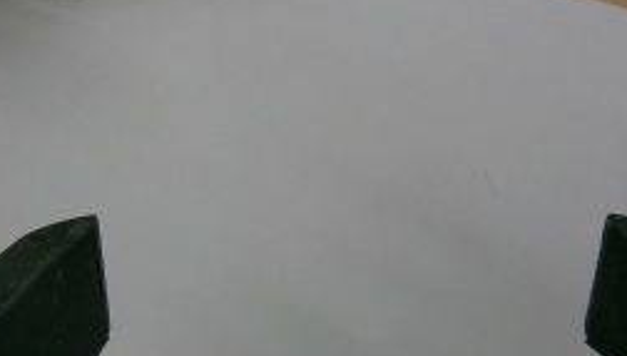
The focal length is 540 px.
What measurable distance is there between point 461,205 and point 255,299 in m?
0.096

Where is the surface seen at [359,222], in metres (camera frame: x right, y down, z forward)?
(0.019, 0.018, 0.221)

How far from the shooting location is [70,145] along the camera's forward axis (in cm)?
25.1

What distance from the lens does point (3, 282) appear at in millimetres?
68

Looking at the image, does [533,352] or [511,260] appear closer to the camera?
[533,352]

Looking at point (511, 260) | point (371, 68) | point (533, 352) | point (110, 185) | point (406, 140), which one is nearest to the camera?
point (533, 352)

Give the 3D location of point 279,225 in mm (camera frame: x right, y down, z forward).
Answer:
(-14, 19, 220)

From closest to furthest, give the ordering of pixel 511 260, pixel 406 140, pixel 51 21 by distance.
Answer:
pixel 511 260 → pixel 406 140 → pixel 51 21

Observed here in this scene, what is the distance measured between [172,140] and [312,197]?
2.94 inches

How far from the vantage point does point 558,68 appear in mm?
296

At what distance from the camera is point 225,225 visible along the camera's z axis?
0.720ft

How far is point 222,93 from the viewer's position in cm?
27.9

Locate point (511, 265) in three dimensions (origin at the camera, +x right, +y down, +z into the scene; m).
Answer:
(0.076, 0.033, 0.208)

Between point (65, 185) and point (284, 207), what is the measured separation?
0.318ft

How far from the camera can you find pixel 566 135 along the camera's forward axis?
0.853 feet

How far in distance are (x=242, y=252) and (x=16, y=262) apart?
13.9 centimetres

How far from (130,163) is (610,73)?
25.1 cm

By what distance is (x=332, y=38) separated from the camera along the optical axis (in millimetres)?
315

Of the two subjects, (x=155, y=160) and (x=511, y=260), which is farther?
(x=155, y=160)

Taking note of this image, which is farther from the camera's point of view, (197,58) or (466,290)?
(197,58)

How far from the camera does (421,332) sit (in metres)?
0.187

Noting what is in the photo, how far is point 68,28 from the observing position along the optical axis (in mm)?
319
